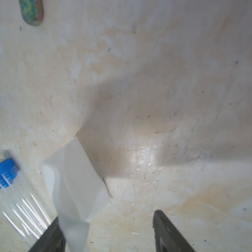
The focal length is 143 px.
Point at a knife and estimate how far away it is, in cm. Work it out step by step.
Location: (31, 9)
Endpoints: (20, 11), (43, 9)
Size in the image = √((43 - 20)² + (11 - 9)²) = 23 px
Real size ≈ 1.5 cm
Distance = focal length · real size / size in the image = 143 · 1.5 / 23 = 9.3 cm
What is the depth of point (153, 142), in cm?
10.9
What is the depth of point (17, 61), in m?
0.115
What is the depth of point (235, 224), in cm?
11.6
